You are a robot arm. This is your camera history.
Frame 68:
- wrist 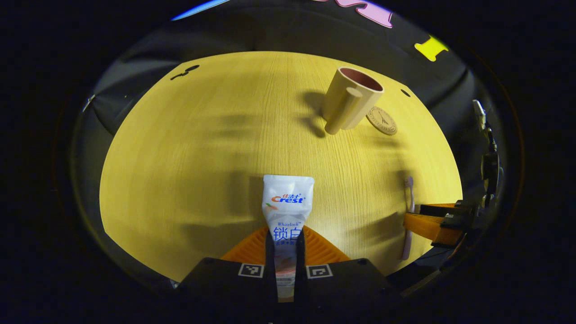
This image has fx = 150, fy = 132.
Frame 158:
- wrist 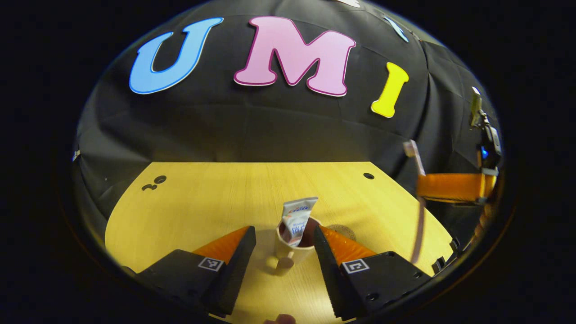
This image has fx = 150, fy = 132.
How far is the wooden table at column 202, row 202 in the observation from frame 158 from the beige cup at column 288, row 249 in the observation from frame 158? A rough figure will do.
0.26 m

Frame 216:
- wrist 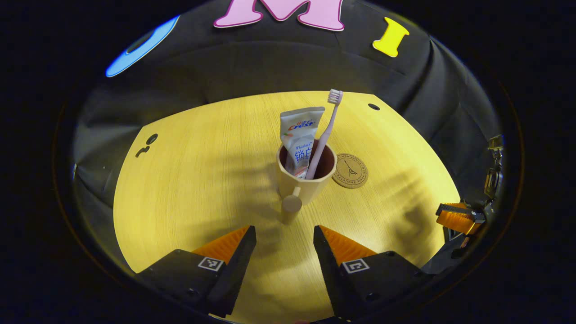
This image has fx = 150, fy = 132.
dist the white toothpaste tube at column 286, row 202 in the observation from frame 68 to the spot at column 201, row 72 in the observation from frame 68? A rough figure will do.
0.43 m

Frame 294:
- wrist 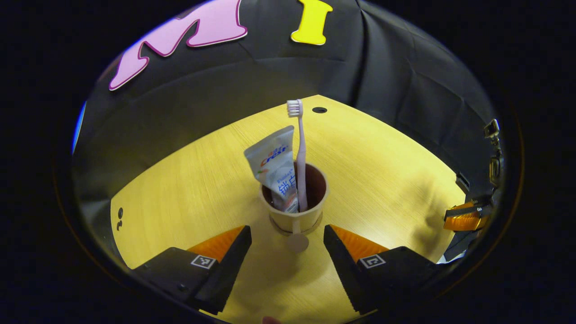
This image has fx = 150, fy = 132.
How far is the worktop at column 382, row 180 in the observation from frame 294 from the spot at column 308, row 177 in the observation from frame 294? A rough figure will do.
0.18 m

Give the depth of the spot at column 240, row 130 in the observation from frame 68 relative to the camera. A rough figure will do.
0.19 m

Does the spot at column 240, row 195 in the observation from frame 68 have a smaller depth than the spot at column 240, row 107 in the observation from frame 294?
yes

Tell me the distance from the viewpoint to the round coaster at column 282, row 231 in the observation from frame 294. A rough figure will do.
0.20 m

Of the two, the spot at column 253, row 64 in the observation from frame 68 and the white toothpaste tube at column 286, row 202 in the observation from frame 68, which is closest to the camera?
the white toothpaste tube at column 286, row 202 in the observation from frame 68

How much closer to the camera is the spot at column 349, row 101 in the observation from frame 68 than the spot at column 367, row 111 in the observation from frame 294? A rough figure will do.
0.50 m

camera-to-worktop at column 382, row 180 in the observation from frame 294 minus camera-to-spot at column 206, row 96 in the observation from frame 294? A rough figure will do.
-0.05 m

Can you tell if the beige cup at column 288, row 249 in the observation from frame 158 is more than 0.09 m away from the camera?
yes

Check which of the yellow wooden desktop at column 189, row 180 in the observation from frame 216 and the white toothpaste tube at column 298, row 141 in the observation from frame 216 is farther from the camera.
the yellow wooden desktop

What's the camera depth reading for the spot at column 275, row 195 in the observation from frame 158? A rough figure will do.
0.39 m

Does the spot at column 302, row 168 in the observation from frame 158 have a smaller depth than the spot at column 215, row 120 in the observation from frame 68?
no

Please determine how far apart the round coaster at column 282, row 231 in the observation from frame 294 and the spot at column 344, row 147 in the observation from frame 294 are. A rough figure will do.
0.25 m

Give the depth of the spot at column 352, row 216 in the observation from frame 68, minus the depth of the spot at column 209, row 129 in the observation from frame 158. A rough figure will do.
-0.24 m

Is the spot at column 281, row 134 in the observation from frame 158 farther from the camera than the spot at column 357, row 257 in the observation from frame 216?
yes

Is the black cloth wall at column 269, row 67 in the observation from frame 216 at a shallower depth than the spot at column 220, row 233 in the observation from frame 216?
no

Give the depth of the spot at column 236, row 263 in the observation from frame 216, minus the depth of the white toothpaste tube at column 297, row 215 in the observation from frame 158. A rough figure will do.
-0.10 m

